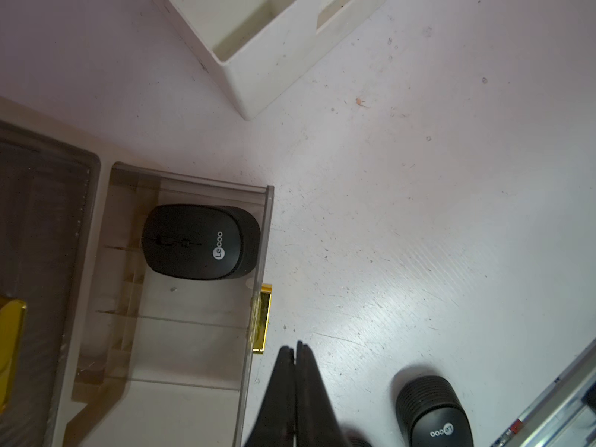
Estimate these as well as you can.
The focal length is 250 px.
Query: Quick one: depth of the drawer at (185,310)? Answer in a sentence.
Result: The distance from the camera to the drawer at (185,310) comes out to 237 mm.
Query: Tell me if the surface at (155,105) is nearer to the camera than 130 mm. Answer yes or no.
Result: no
Query: Please tell me the depth of the surface at (552,244) as seen from the camera. Answer in a sentence.
Result: Looking through the camera, the surface at (552,244) is about 259 mm away.
